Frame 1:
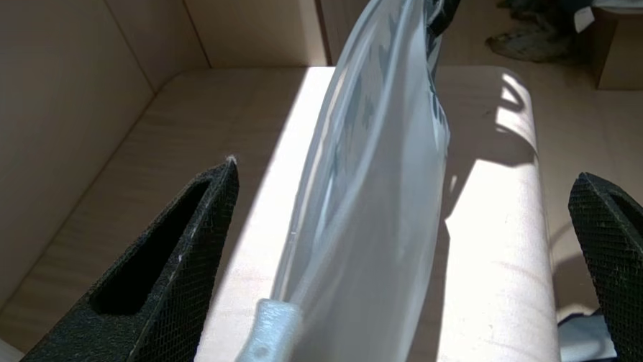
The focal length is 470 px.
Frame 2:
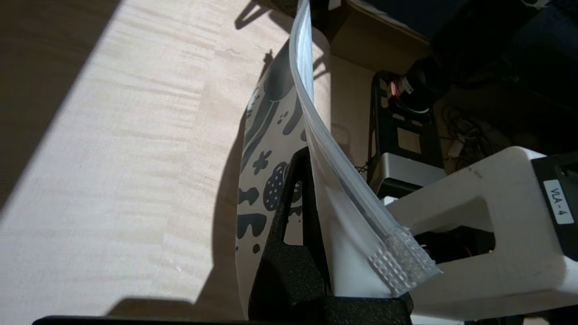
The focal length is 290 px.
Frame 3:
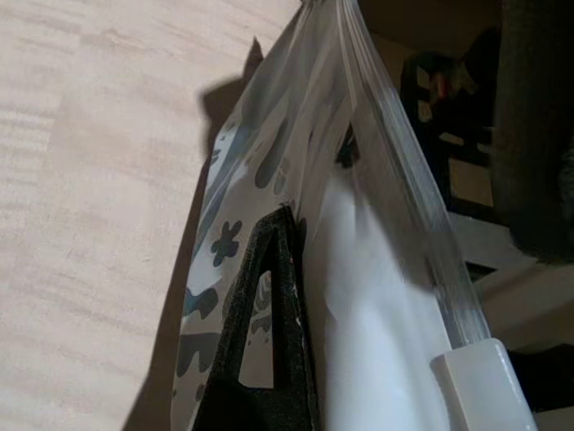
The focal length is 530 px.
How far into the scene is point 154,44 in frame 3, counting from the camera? about 10.9 inches
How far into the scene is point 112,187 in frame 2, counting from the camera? about 7.4 inches
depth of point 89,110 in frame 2 about 7.9 inches
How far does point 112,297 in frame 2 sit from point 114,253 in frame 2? about 0.9 inches
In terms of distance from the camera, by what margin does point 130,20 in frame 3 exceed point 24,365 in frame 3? about 3.7 inches
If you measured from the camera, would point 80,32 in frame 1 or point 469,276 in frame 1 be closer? point 469,276 in frame 1
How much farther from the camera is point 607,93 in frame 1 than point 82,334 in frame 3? 45.1 inches
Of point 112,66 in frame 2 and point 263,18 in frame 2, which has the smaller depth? point 112,66 in frame 2
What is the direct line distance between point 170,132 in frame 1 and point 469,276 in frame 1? about 11.6 inches
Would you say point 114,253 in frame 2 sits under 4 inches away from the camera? no
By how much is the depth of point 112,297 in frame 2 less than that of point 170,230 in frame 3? 2.7 inches
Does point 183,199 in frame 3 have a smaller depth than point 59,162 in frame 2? no
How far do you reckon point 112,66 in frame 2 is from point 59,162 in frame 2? about 3.3 inches
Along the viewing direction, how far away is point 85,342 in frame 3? about 7.7 inches
